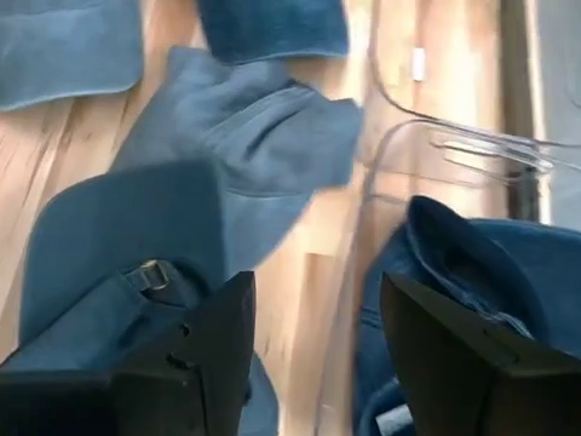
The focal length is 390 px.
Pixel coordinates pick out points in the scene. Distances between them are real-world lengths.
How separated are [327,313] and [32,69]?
0.302m

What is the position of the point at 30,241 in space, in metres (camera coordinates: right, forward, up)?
(-0.184, 0.274, -0.017)

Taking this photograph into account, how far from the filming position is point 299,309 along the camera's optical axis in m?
0.316

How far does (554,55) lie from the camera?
41.0 cm

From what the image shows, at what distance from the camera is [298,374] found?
11.91 inches

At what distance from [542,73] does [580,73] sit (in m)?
0.040

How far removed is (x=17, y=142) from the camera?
0.326m

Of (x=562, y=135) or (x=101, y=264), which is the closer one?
(x=101, y=264)

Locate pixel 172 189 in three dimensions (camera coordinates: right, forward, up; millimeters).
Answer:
(-85, 282, 20)

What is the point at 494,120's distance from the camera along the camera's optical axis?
1.285 feet

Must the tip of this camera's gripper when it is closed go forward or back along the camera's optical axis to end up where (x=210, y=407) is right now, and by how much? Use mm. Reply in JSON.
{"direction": "back", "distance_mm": 47}

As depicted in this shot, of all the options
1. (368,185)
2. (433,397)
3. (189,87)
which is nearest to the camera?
(433,397)

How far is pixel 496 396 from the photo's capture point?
0.058m

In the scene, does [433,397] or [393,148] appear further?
[393,148]

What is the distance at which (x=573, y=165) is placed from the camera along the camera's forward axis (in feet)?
1.220

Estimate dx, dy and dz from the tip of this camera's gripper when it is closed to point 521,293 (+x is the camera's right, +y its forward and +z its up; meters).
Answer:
(0.135, 0.137, -0.028)

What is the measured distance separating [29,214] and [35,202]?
11mm

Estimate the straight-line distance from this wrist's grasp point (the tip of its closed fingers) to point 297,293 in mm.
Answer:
214

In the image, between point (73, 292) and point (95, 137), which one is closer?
point (73, 292)

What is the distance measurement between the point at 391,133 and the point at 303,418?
10.17 inches

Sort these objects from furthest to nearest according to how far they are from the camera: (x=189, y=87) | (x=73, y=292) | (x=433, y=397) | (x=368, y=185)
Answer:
(x=368, y=185), (x=189, y=87), (x=73, y=292), (x=433, y=397)

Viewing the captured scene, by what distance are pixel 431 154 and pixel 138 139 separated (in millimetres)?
261

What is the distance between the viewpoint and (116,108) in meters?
0.346

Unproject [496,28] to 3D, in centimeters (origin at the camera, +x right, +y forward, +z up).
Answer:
(22.5, 42.8, 20.7)

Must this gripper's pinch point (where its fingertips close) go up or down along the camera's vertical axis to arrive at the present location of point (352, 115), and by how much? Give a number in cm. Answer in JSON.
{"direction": "up", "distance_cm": 9.7}

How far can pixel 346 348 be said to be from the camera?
1.023ft

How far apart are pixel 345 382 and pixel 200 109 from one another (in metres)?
0.239
